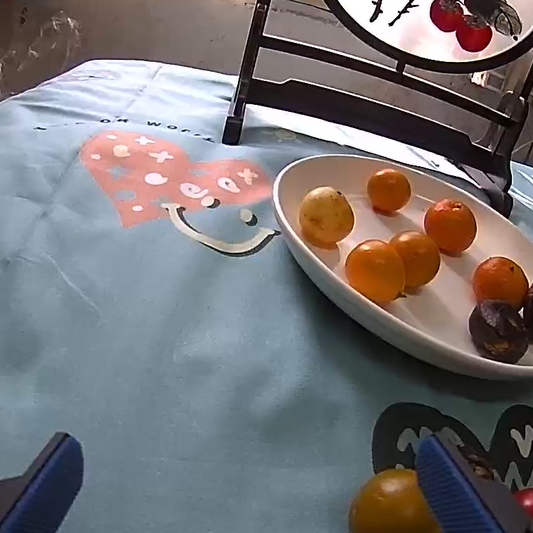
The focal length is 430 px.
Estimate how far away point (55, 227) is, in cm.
23.9
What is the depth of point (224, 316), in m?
0.23
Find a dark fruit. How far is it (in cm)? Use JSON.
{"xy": [496, 327], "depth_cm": 22.9}
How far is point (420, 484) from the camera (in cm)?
10.5
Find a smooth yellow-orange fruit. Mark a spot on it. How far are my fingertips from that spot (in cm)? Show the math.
Where the fingertips would meet: pixel (247, 427), depth ~ 13.1 cm
Smooth yellow-orange fruit: pixel (374, 270), depth ~ 24.1 cm
Ahead = object depth - fingertip depth = 24.1 - 13.1 = 11.0 cm
Right of the fingertips ~ 7.3 cm
Down from the fingertips ~ -6.0 cm
Straight-line distance = sqrt(ahead**2 + right**2 + down**2) = sqrt(11.0**2 + 7.3**2 + (-6.0)**2) = 14.5 cm
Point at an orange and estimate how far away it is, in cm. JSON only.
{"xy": [394, 527], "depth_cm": 13.3}
